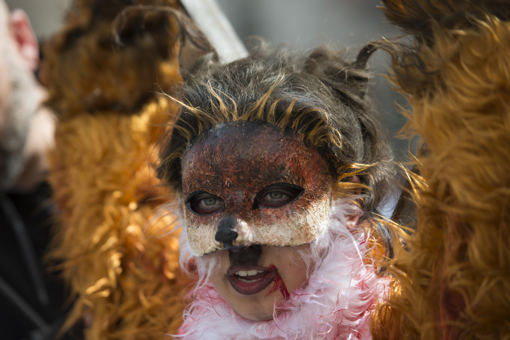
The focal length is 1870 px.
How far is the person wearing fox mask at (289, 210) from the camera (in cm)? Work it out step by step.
Edge pixels: (274, 50), (274, 338)
Actual size ≈ 23.7 cm
Size in the image = 338 - 50 = 288 px
Depth = focal length · actual size / size in the image = 1870 · 23.7 / 288 = 153.9 cm
